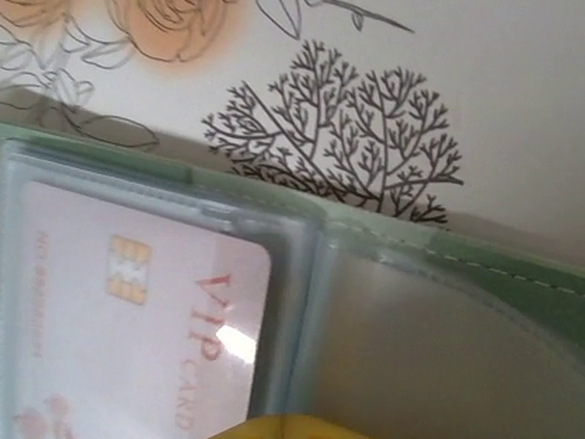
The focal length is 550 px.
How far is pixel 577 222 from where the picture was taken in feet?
0.25

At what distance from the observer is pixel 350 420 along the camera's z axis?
0.09 metres

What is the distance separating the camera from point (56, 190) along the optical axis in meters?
0.11

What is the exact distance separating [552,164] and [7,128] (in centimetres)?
11.1

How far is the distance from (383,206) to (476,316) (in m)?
0.02

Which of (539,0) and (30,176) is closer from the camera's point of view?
(539,0)

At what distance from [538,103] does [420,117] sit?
0.053 ft

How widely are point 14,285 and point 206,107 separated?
0.06m

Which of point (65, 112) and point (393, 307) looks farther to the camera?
point (65, 112)

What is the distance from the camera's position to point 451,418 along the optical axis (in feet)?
0.28

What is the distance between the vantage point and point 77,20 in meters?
0.11

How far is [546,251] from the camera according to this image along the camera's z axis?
0.08 meters

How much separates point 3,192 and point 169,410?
0.06 meters

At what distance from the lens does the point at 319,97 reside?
90 millimetres

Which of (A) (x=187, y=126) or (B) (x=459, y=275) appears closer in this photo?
(B) (x=459, y=275)

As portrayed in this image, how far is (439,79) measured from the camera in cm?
8.1

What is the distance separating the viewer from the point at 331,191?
3.58 inches

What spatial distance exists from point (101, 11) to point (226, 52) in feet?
0.10

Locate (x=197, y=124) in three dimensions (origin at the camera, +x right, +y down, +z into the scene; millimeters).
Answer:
(-18, -18, 101)

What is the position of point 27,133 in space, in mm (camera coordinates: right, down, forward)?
(-58, -19, 119)

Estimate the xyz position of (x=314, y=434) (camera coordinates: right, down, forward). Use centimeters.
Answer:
(0.3, 3.2, 8.2)
